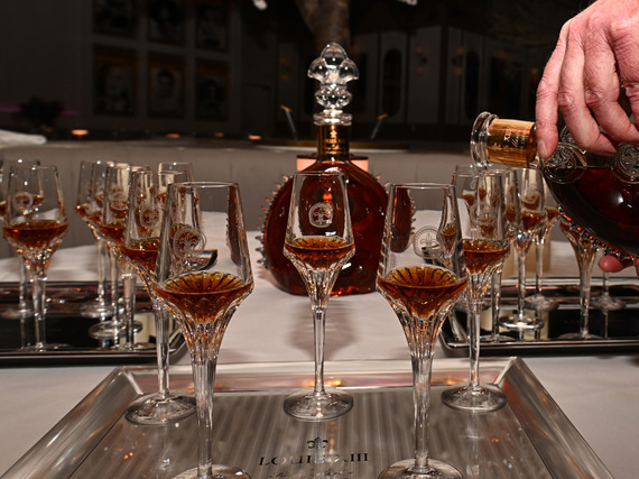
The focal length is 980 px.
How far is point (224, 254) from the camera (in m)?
0.671
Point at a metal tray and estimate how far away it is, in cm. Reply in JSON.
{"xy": [626, 322], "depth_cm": 101.2}
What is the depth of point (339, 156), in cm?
107.9
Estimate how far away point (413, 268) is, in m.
0.702
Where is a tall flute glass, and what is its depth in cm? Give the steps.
Position in the image: (144, 267)
Endpoints: (144, 168), (159, 424)
Size in pixels = √((159 - 144)² + (424 - 168)²) = 256 px
Real size ≈ 20.3 cm
Distance = focal length × real size / size in pixels = 980 × 20.3 / 256 = 77.7 cm
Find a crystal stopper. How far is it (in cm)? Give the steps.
Position in the image: (333, 83)
Endpoints: (332, 122), (333, 43)
Size in pixels = √((333 - 332)² + (122 - 43)²) = 79 px
Real size ≈ 8.5 cm
Distance = focal length × real size / size in pixels = 980 × 8.5 / 79 = 105.4 cm
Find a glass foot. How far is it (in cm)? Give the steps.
Position in the image: (159, 410)
Endpoints: (124, 413), (194, 405)
Size in pixels = √((194 - 124)² + (413 - 405)²) = 70 px
Real size ≈ 5.4 cm
Distance = focal length × real size / size in pixels = 980 × 5.4 / 70 = 75.6 cm
